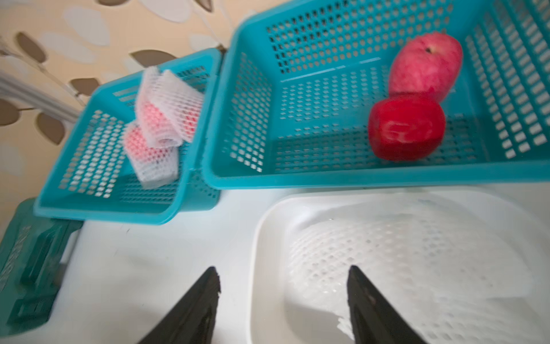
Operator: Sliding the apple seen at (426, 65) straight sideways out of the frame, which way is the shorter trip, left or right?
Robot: right
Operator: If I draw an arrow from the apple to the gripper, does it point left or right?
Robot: left
